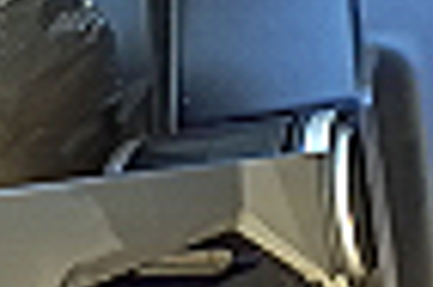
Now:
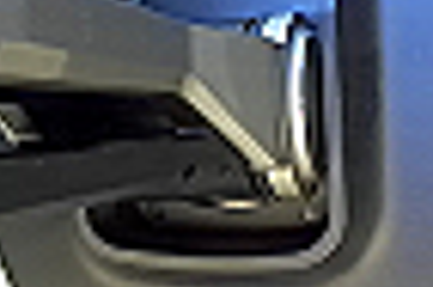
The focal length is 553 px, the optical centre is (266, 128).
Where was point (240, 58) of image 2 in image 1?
[287, 179]
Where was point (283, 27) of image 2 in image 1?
[325, 131]
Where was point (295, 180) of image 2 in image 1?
[347, 283]
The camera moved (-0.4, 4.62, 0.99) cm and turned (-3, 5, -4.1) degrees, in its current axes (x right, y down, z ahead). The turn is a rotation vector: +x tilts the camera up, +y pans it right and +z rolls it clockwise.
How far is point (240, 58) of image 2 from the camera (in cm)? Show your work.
Match in image 1: (287, 179)
Lens distortion: small
Corrected for the turn = (287, 179) rotated by (3, -5, 4.1) degrees = (236, 150)
Parallax in y = 150 − 58 = 92 px
Pixels from centre = 150 − 128 = 22 px
Depth = (focal length × move down − pixels from centre × move ahead) ÷ parallax = (553 × 4.62 − 22 × 0.99) ÷ 92 = (2554.86 − 21.78) ÷ 92 = 2533.08 ÷ 92 = 27.5 cm
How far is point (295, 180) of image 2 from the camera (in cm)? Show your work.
Match in image 1: (347, 283)
Lens distortion: small
Corrected for the turn = (347, 283) rotated by (3, -5, 4.1) degrees = (288, 255)
Parallax in y = 255 − 180 = 75 px
Pixels from centre = 255 − 128 = 127 px
Depth = (focal length × move down − pixels from centre × move ahead) ÷ parallax = (553 × 4.62 − 127 × 0.99) ÷ 75 = (2554.86 − 125.73) ÷ 75 = 2429.13 ÷ 75 = 32.4 cm
